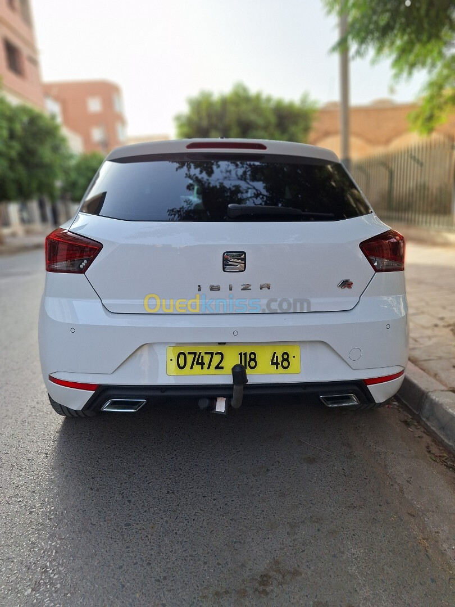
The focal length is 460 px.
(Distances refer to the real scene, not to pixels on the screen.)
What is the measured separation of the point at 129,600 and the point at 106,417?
1.50 m

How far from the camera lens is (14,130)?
664 inches

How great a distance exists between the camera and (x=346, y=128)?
1141 centimetres

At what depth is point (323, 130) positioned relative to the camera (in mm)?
31047

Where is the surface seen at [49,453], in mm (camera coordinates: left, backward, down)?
(1017, -2625, 860)

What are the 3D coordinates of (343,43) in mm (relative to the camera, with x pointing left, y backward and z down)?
(-1374, -5434, -3077)

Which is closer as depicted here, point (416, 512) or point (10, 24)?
point (416, 512)

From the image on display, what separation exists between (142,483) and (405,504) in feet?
4.19

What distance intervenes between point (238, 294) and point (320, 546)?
114cm

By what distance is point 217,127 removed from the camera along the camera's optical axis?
2717 centimetres

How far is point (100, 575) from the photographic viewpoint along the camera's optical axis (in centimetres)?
176

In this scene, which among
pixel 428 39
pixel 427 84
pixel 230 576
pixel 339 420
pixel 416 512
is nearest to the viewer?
pixel 230 576

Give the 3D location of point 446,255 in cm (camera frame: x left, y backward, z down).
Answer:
(-446, -934, -98)

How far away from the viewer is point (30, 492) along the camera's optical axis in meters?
2.27

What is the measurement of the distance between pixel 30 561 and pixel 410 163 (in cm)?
1245

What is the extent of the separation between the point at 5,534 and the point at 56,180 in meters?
20.0

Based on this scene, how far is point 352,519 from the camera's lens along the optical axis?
81.3 inches

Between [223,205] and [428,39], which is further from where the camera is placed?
[428,39]

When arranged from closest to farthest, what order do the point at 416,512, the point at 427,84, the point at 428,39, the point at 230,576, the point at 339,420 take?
the point at 230,576
the point at 416,512
the point at 339,420
the point at 428,39
the point at 427,84

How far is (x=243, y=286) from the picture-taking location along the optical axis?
2191 millimetres

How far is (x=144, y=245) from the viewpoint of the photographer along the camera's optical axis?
2.16m

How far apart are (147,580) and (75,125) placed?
6998 cm

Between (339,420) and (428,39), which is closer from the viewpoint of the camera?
(339,420)
